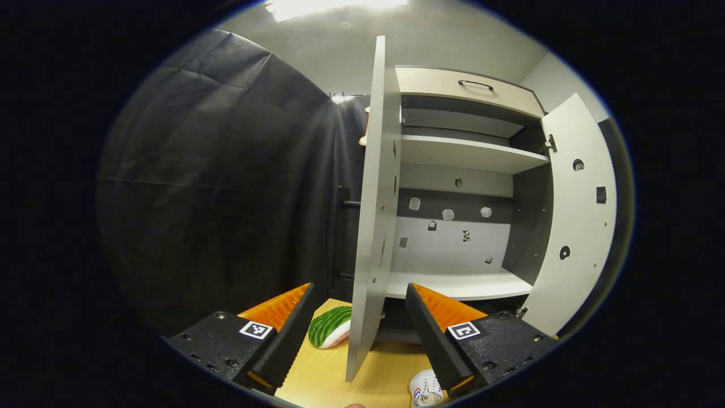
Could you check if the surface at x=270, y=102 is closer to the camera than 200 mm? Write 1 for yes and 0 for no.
0
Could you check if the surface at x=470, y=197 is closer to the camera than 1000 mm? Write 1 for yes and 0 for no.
1
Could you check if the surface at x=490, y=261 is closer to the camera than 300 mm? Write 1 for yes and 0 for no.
0
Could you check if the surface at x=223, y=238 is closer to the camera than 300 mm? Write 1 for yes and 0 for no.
0
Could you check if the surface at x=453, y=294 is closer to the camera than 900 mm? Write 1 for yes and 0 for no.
1
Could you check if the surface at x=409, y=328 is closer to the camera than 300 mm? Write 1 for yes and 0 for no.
0
